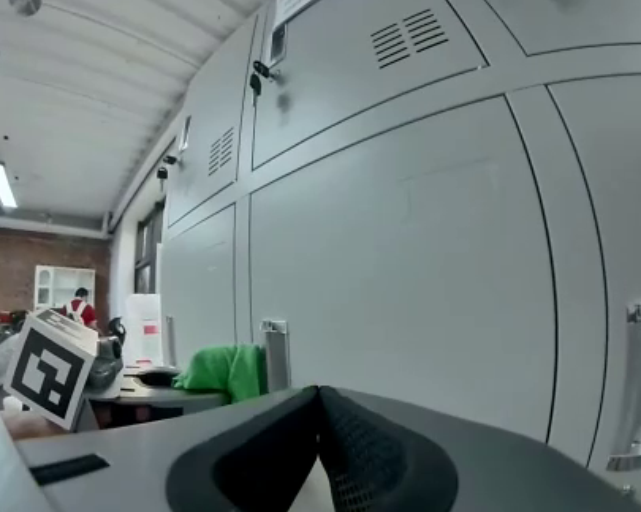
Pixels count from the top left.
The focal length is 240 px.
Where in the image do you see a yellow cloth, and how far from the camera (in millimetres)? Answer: not in the image
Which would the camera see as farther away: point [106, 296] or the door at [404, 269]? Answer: point [106, 296]
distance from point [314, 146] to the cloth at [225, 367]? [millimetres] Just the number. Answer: 232
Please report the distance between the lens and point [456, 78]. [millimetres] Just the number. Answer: 149
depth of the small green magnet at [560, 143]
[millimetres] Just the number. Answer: not found
